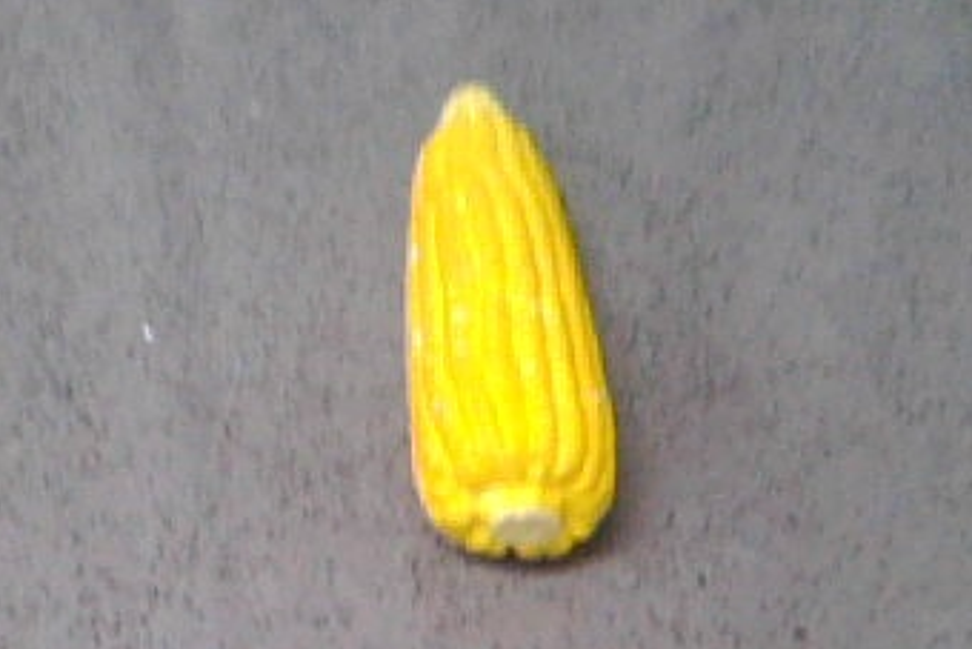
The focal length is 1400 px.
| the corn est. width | 5cm |
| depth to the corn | 34cm |
